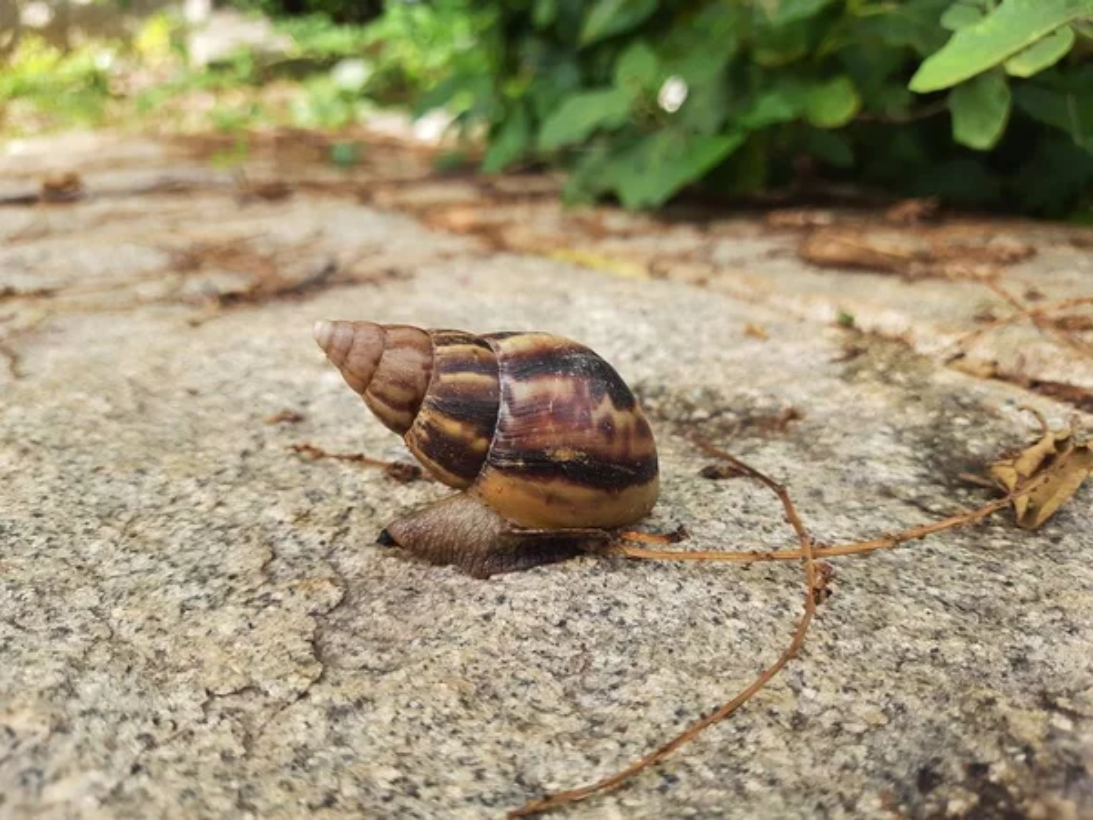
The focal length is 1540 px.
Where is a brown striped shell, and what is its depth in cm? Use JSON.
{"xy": [509, 418], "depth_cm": 35.0}
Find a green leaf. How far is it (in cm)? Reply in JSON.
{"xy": [665, 164], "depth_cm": 61.9}
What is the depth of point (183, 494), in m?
0.38
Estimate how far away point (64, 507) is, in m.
0.37
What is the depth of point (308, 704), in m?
0.31
